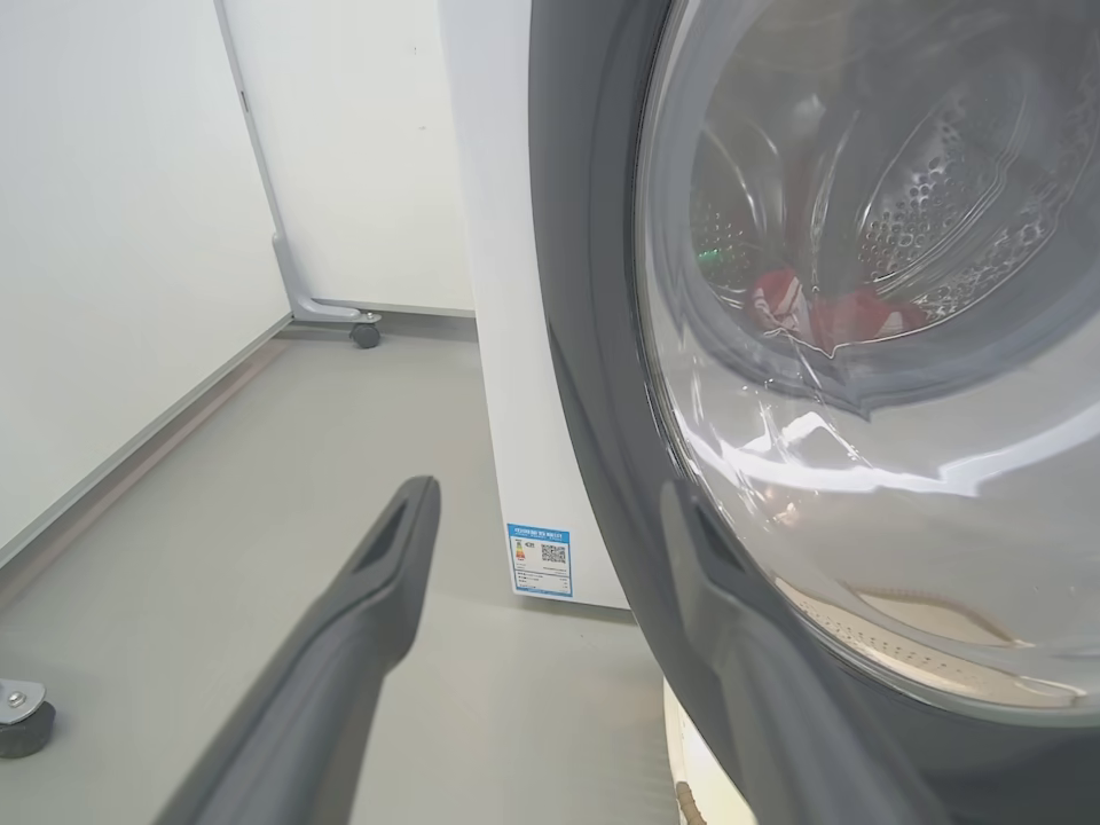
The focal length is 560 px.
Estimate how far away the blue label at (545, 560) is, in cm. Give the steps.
Actual size ≈ 6.4 cm
Edge pixels: (511, 562), (571, 559)
Apparent size = √((571 − 511)² + (562 − 559)²) = 60 px
Depth = focal length × actual size ÷ apparent size = 560 × 6.4 ÷ 60 = 59.7 cm
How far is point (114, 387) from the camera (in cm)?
78.2
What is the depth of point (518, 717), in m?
0.524
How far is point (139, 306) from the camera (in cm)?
79.2
